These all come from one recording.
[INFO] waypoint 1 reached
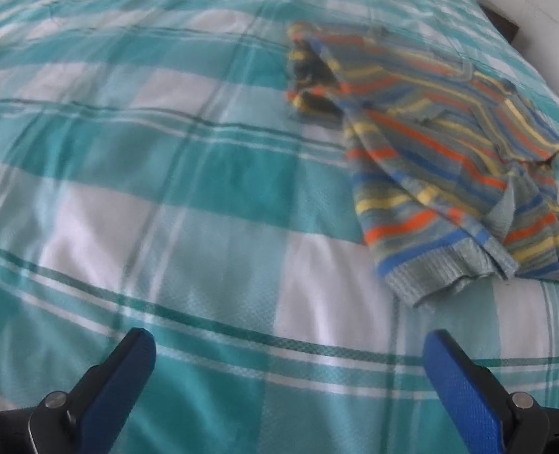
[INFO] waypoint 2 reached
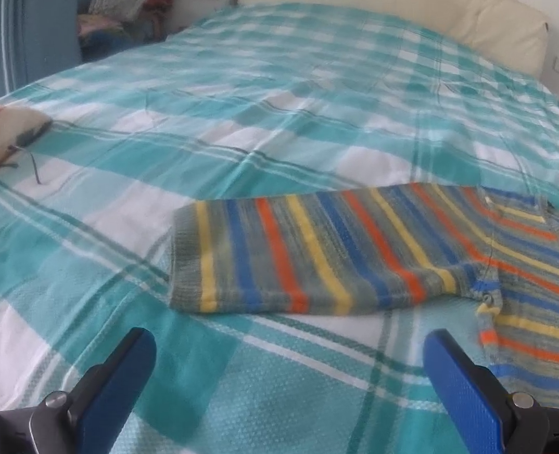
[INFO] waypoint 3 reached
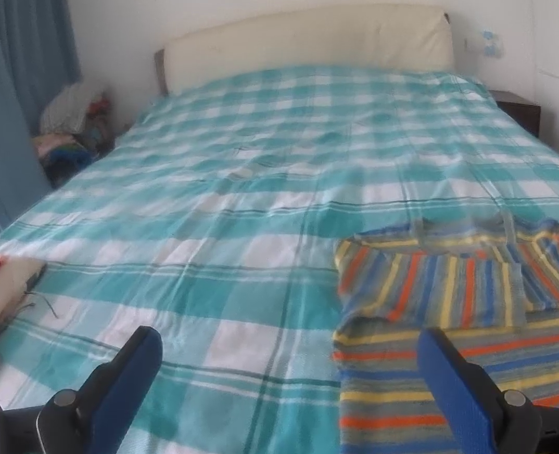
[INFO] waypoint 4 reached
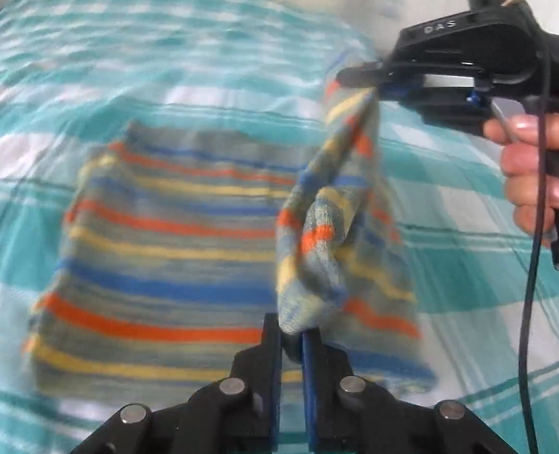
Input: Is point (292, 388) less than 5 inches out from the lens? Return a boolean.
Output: False
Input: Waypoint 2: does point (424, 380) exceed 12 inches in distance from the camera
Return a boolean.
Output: False
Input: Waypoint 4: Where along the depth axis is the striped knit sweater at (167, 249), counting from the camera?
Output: 8.4 inches
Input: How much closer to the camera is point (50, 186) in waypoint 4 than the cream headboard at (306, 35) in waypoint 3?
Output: 48.0 inches
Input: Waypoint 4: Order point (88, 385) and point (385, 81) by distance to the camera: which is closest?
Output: Point (88, 385)
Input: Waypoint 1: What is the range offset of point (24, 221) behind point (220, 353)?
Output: 1.3 inches
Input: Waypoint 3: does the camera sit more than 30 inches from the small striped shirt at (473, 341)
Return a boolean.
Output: False
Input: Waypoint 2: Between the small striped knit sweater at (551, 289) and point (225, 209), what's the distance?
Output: 11.8 inches
